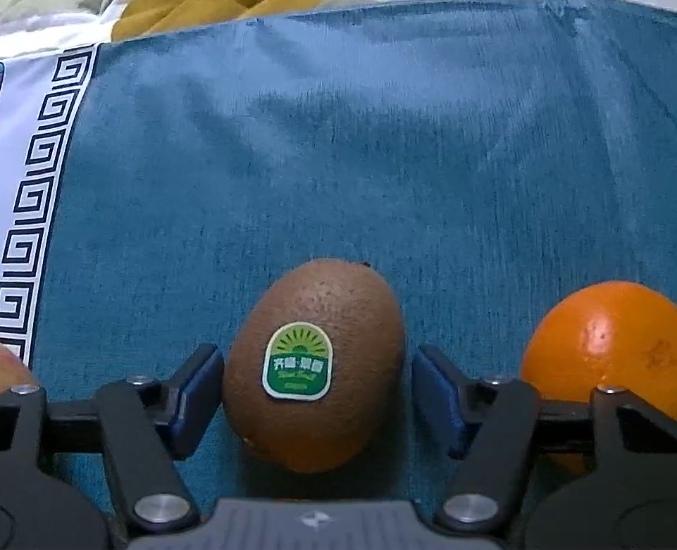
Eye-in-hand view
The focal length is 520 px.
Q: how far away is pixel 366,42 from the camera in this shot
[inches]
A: 8.5
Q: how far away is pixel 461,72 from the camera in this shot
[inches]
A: 8.1
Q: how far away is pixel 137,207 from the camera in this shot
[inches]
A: 8.1
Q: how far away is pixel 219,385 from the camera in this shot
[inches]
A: 5.2
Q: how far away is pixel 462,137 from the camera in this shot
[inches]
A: 7.7
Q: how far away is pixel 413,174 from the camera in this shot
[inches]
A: 7.7
